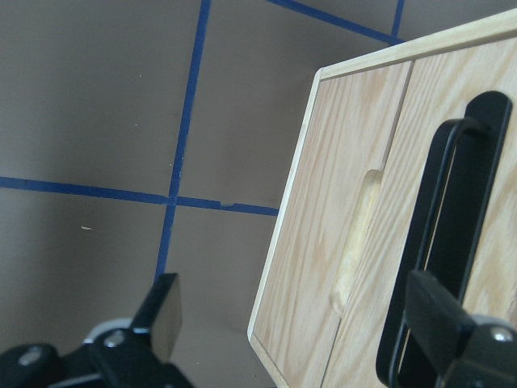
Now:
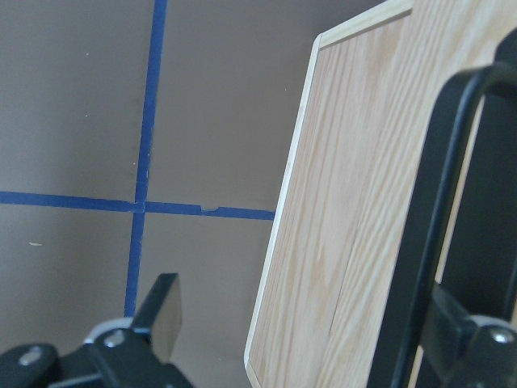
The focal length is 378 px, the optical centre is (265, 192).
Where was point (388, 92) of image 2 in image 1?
[377, 118]
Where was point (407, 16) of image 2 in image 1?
[392, 65]
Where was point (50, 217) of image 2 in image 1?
[100, 206]
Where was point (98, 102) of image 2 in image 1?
[145, 114]
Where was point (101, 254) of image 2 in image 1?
[138, 238]
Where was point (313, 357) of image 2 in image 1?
[316, 316]
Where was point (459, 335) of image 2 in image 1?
on the gripper
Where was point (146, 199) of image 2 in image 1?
[178, 194]
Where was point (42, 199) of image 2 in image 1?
[94, 190]
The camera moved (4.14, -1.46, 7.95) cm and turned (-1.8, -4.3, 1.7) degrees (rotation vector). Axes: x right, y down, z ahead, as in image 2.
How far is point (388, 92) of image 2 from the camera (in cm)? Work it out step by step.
Same point in image 1: (377, 118)
Lens distortion: small
Without the rotation = (377, 118) rotated by (1.8, 4.3, -1.7) degrees = (407, 100)
Shift in x = 407 − 388 = 19 px
Pixels from centre = 407 − 265 = 142 px
Depth = (focal length × move right − pixels from centre × move ahead) / shift = (378 × 4.14 − 142 × 7.95) / 19 = (1564.92 − 1128.9) / 19 = 436.02 / 19 = 22.9 cm
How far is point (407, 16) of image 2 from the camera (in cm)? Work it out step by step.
Same point in image 1: (392, 65)
Lens distortion: small
Without the rotation = (392, 65) rotated by (1.8, 4.3, -1.7) degrees = (422, 43)
Shift in y = 43 − 16 = 27 px
Pixels from centre = 43 − 192 = -149 px
Depth = (focal length × move down − pixels from centre × move ahead) / shift = (378 × (-1.46) − (-149) × 7.95) / 27 = (-551.88 − (-1184.55)) / 27 = 632.67 / 27 = 23.4 cm
